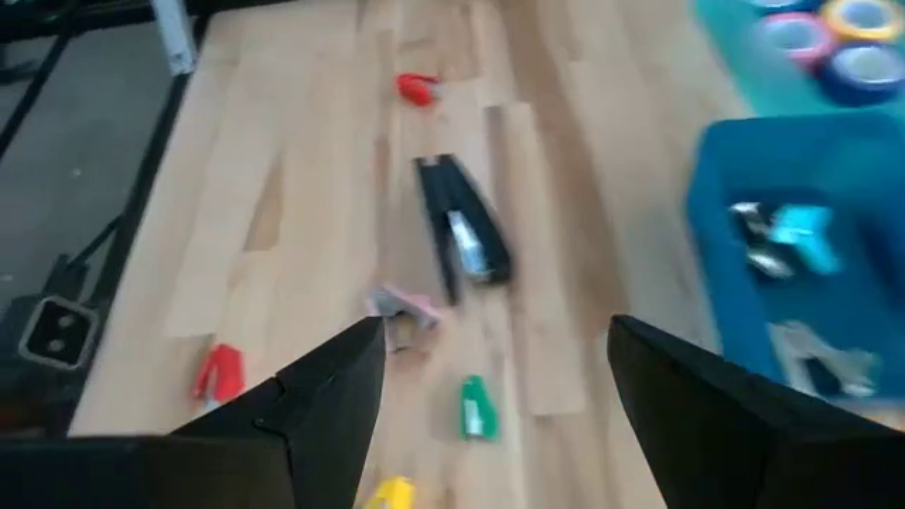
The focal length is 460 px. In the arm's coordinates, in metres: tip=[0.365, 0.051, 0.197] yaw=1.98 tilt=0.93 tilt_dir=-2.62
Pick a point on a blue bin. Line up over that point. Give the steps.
Blue bin: pixel (827, 157)
Spot straight below the gripper: (529, 462)
Offset right in the image ≈ 0.232 m
Offset up in the image ≈ 0.195 m
Image right, in the arm's axes = (cos(yaw), sin(yaw)) = (cos(1.98), sin(1.98)) = (-0.398, 0.917)
Image up, in the arm's axes = (-sin(yaw), cos(yaw)) = (-0.917, -0.398)
Move = offset right × image right + offset up × image up = 0.232 × (-0.398, 0.917) + 0.195 × (-0.917, -0.398) = (-0.271, 0.135) m
Goal = tip + move = (0.365, 0.051) + (-0.271, 0.135) = (0.094, 0.186) m
Distance to move = √((-0.271)² + 0.135²) = 0.303 m
Lined up before the move (within 0.02 m)? 0.303 ≥ 0.02, so no
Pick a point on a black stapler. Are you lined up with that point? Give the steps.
Black stapler: pixel (460, 219)
Spot straight below the gripper: (529, 462)
Offset right in the image ≈ -0.038 m
Offset up in the image ≈ 0.164 m
Image right, in the arm's axes = (cos(yaw), sin(yaw)) = (cos(1.98), sin(1.98)) = (-0.398, 0.917)
Image up, in the arm's axes = (-sin(yaw), cos(yaw)) = (-0.917, -0.398)
Move = offset right × image right + offset up × image up = -0.038 × (-0.398, 0.917) + 0.164 × (-0.917, -0.398) = (-0.135, -0.100) m
Goal = tip + move = (0.365, 0.051) + (-0.135, -0.100) = (0.230, -0.049) m
Distance to move = √((-0.135)² + (-0.100)²) = 0.168 m
Lined up (within 0.02 m)? 0.168 ≥ 0.02, so no
